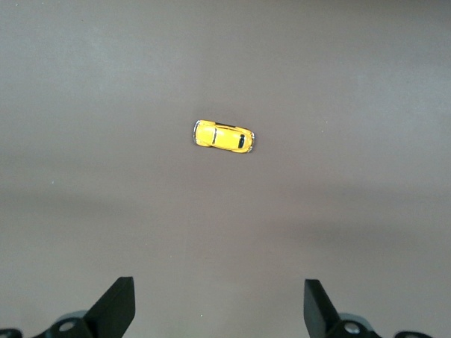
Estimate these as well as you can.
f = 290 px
The TCP reaches the yellow beetle car after a tool-frame translation of 0 inches to the right, 4 inches up and 15 inches forward.
